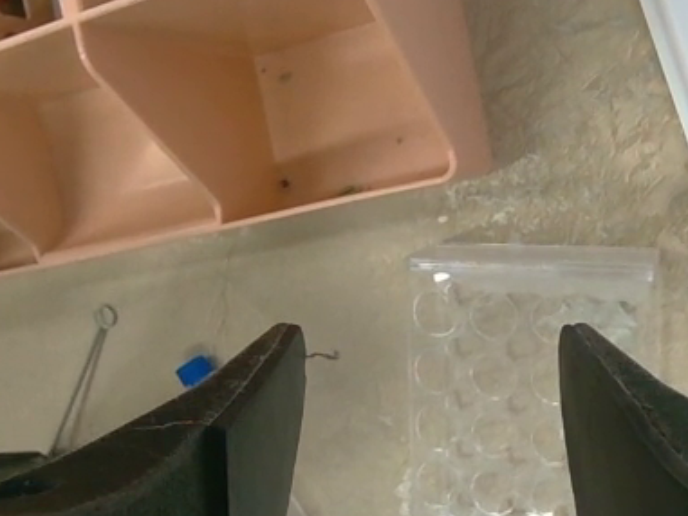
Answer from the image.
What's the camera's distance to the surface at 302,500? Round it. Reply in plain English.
Estimated at 12 inches.
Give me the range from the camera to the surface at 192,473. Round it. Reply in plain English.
Close to 3 inches.
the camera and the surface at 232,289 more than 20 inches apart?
No.
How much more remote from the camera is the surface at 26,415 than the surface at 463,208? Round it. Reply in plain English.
Roughly 4 inches.
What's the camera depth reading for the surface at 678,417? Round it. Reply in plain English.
I'd estimate 4 inches.
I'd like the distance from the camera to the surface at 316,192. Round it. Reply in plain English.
The surface at 316,192 sits about 11 inches away.
